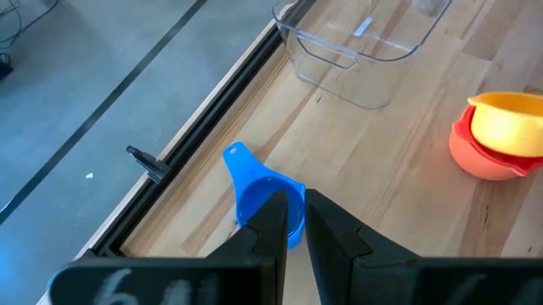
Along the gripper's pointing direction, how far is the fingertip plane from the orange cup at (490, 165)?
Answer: Approximately 14.7 centimeters.
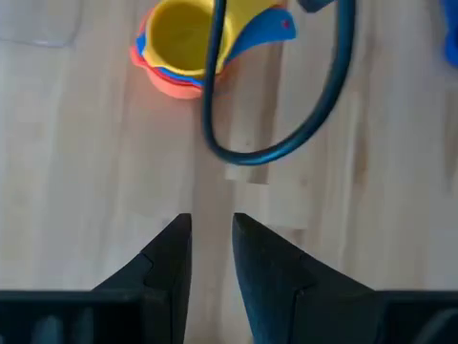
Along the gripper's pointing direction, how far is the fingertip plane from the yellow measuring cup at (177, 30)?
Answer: Approximately 21.4 centimeters.
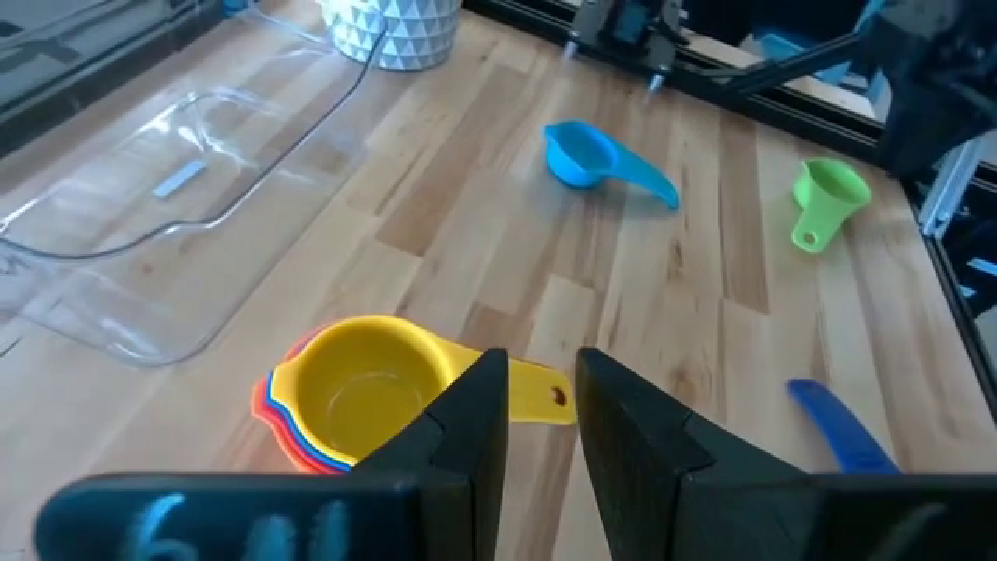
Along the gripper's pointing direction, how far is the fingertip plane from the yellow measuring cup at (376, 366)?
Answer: Approximately 12.7 centimeters.
